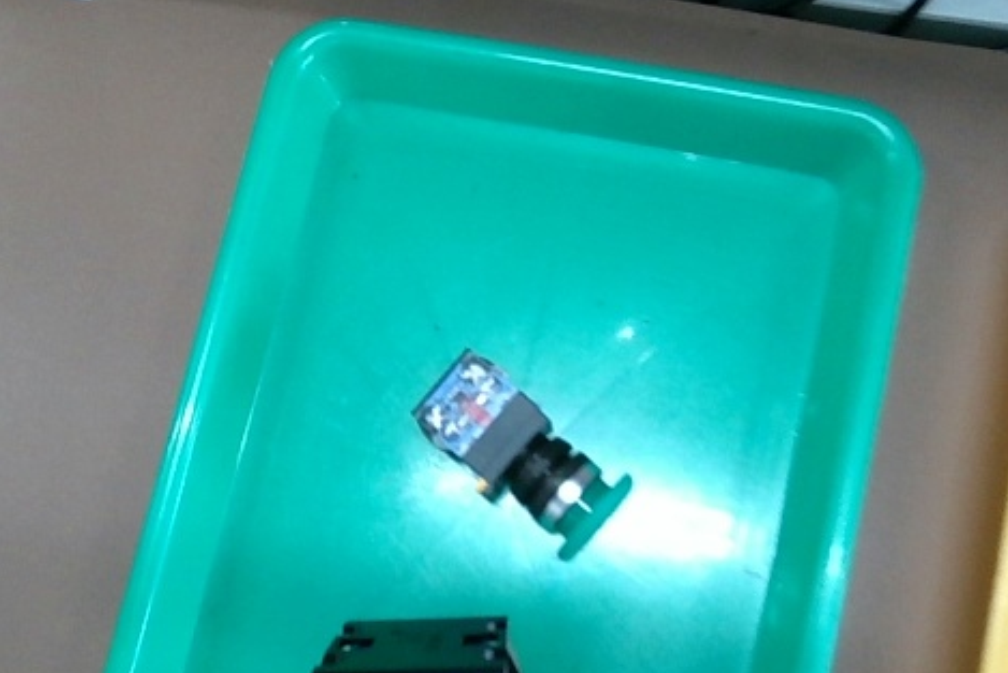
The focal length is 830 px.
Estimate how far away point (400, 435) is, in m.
0.33
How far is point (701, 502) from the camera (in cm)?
31.6
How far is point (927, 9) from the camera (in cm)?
33.9
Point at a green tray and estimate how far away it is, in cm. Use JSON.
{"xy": [671, 248], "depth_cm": 33.0}
